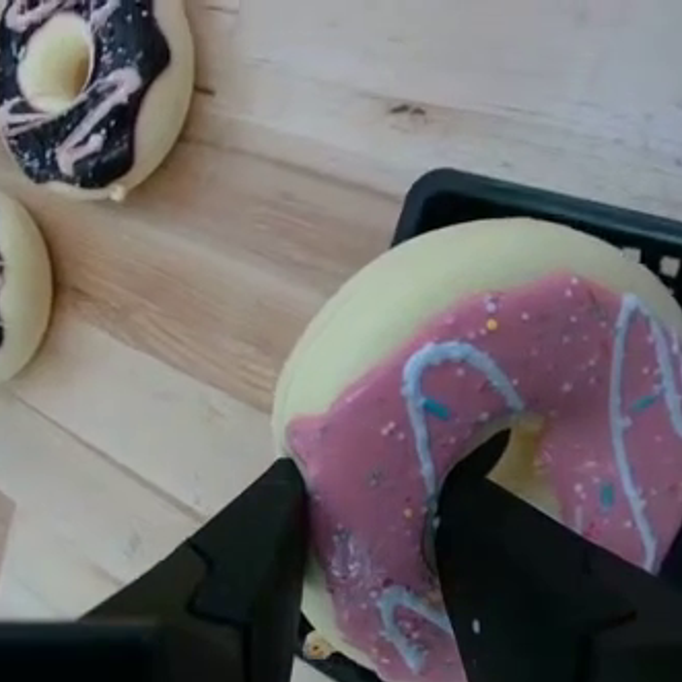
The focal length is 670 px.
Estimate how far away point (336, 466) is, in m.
0.093
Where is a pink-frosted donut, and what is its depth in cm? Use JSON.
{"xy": [501, 328], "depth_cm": 9.4}
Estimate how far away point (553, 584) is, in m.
0.066
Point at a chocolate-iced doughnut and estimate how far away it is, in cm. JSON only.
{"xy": [89, 54], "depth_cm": 21.7}
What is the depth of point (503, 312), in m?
0.094
